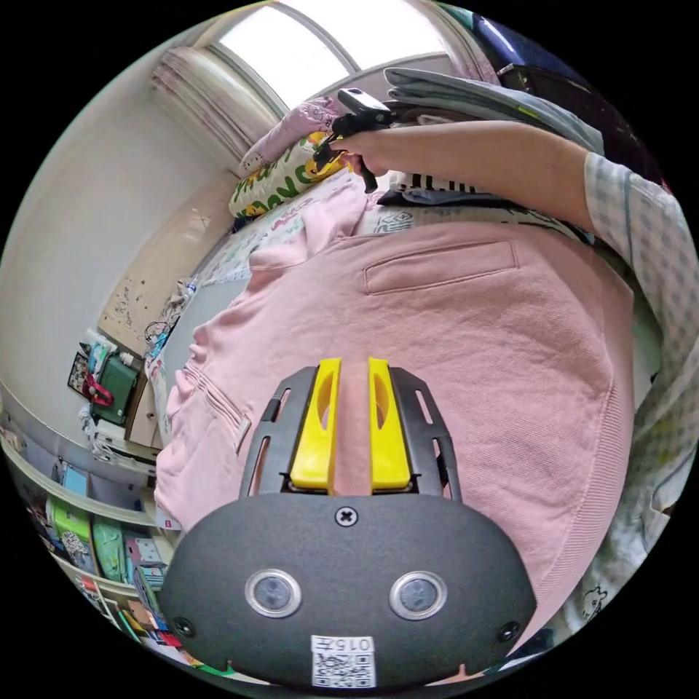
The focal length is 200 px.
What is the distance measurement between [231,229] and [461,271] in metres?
3.75

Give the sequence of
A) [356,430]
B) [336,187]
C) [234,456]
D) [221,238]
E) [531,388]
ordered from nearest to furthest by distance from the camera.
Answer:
1. [531,388]
2. [356,430]
3. [234,456]
4. [336,187]
5. [221,238]

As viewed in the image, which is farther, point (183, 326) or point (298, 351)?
point (183, 326)

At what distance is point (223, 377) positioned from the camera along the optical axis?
545mm

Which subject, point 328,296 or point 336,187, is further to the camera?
point 336,187

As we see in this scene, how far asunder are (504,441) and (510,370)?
0.09 meters

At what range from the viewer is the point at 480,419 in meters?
0.20

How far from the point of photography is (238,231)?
2.27 meters

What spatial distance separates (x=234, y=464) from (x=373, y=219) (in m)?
0.81

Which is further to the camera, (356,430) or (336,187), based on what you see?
(336,187)

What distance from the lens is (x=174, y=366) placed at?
103.3cm

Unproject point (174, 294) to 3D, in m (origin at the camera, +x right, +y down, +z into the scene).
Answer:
(-2.285, -0.785, 1.967)

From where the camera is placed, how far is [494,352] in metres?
0.23

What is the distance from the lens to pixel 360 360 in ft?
1.04

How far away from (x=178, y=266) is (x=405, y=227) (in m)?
3.44

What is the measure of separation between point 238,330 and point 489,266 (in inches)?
27.28

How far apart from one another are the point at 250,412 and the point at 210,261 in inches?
117.38

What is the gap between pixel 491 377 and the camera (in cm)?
21.8

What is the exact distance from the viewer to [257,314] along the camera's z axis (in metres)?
0.58

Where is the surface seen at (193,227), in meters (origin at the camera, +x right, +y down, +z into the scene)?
(-2.494, -2.013, 2.242)

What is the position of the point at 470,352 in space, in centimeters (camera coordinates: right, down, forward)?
(15.9, -0.4, 24.5)

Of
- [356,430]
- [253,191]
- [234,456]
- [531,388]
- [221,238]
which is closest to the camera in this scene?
[531,388]

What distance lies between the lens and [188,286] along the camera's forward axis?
1.90 meters
